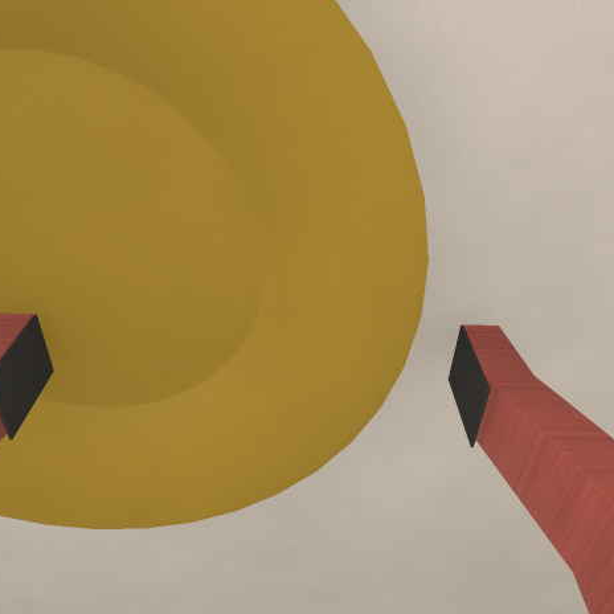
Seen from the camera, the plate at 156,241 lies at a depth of 11 centimetres.
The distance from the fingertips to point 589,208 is 8 centimetres.
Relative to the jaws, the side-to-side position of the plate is 2 centimetres left.
